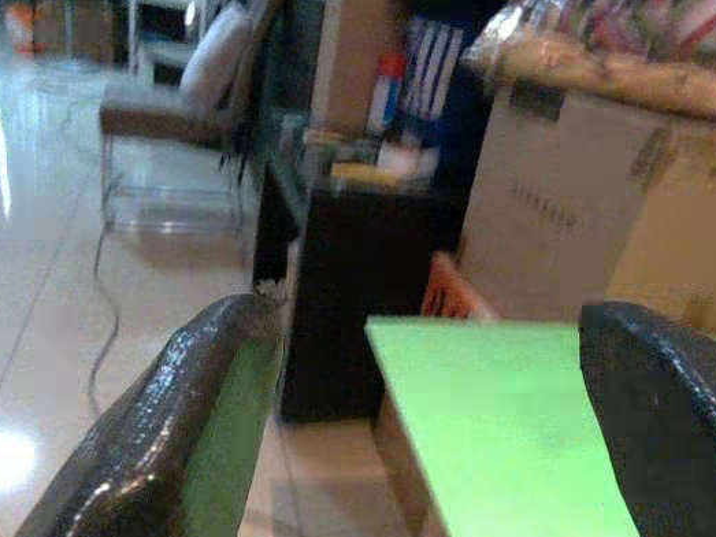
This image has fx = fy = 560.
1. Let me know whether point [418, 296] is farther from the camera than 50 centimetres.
yes
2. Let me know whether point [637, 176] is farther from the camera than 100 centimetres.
no
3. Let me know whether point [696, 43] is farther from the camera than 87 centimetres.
no
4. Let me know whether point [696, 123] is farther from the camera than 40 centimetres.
yes
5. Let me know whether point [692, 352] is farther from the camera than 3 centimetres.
yes
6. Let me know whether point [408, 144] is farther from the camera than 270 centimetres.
no
